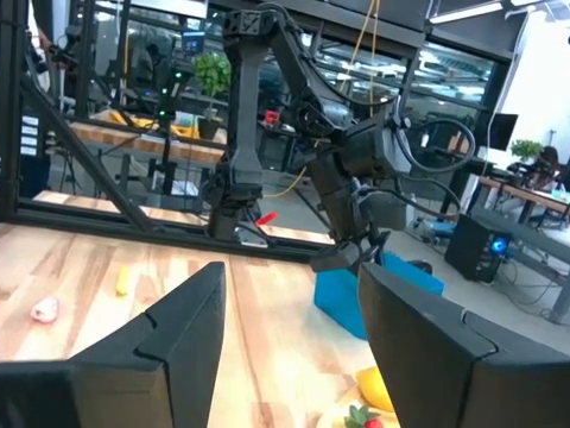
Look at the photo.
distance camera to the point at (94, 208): 713 millimetres
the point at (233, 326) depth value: 487 millimetres
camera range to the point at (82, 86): 1642 millimetres
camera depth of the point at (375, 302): 95 millimetres
